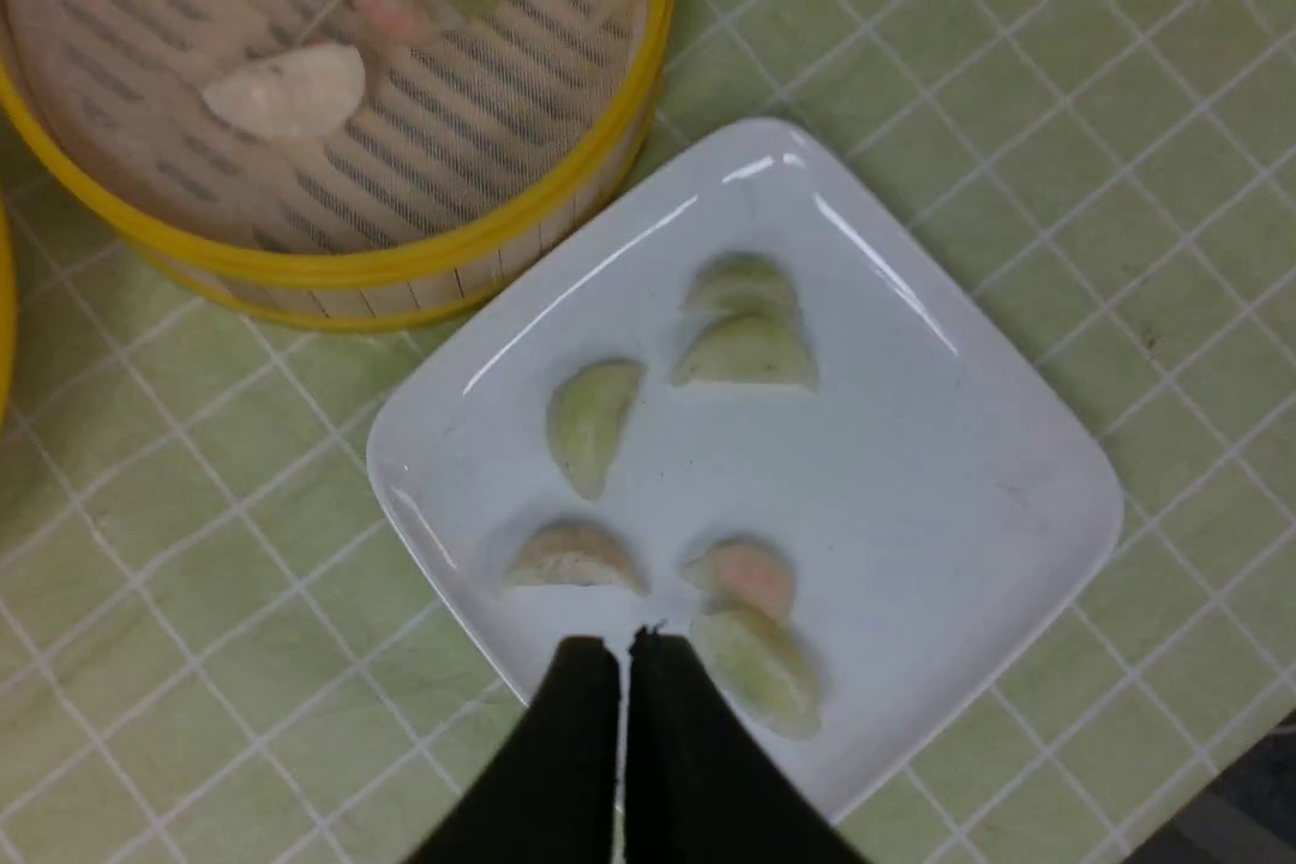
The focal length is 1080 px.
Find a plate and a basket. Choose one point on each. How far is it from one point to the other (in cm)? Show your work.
Plate: pixel (919, 475), depth ≈ 44.0 cm
Basket: pixel (365, 229), depth ≈ 41.4 cm
Offset in the image plane ≈ 23.9 cm
Depth offset = 44.0 - 41.4 = 2.6 cm
Straight-line distance = √(offset in the image plane² + depth offset²) = √(23.9² + 2.6²) = 24.0 cm
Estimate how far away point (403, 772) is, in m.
0.414
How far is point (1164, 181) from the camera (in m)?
0.469
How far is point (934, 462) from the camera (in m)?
0.441
